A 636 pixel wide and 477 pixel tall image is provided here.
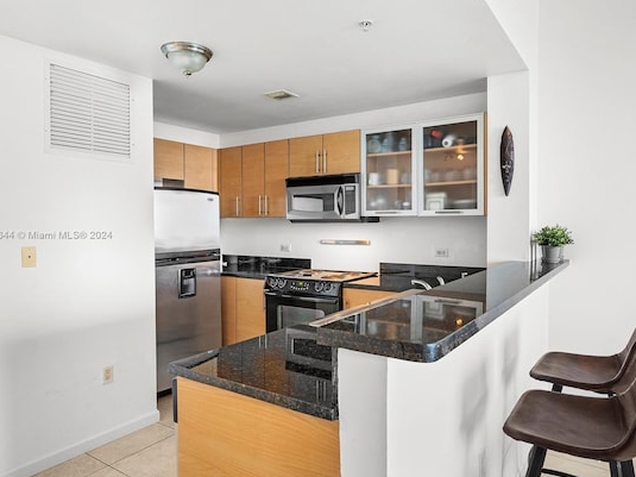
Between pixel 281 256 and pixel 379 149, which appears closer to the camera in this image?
pixel 379 149

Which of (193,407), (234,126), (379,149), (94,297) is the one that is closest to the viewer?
(193,407)

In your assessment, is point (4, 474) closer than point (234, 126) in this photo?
Yes

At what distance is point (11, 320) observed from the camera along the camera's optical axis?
246 cm

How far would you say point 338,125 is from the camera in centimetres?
411

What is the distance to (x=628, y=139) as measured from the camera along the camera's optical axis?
2795mm

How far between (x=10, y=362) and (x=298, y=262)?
2580 millimetres

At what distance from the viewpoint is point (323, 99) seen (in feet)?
11.5

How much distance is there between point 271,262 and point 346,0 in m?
3.19

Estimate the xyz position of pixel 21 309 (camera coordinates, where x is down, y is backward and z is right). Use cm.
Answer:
(39, -250, -160)

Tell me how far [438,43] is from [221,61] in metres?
1.27

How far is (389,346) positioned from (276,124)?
3.80 meters

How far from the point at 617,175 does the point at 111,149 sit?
10.8ft

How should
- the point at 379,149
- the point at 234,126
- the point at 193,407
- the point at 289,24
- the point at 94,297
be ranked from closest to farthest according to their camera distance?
the point at 193,407, the point at 289,24, the point at 94,297, the point at 379,149, the point at 234,126

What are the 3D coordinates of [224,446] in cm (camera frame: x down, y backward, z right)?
(65, -140, -29)

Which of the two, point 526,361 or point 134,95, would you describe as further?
point 134,95

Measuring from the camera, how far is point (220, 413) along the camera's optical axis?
140 centimetres

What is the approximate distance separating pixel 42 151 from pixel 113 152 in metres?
0.41

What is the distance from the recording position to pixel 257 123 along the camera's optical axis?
4383 millimetres

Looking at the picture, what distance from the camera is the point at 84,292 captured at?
2.77 metres

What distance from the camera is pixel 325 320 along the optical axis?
125 cm

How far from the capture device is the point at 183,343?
12.0ft

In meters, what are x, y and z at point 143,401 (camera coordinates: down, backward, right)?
(1.10, -3.08, -1.18)
